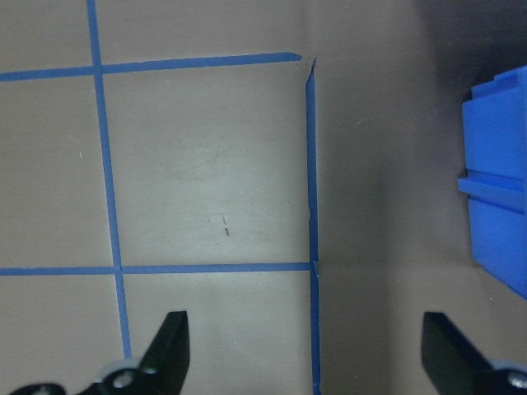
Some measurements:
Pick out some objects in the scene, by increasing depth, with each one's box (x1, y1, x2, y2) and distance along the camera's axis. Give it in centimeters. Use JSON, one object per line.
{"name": "blue plastic bin", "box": [459, 67, 527, 298], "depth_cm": 34.2}
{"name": "blue tape", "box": [305, 61, 321, 395], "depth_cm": 41.8}
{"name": "blue tape", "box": [102, 52, 301, 74], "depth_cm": 41.8}
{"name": "blue tape", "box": [86, 0, 101, 68], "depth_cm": 43.2}
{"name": "blue tape", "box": [0, 67, 93, 81], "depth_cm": 43.7}
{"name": "blue tape", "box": [0, 267, 115, 276], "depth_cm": 47.4}
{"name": "blue tape", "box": [114, 273, 132, 358], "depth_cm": 47.5}

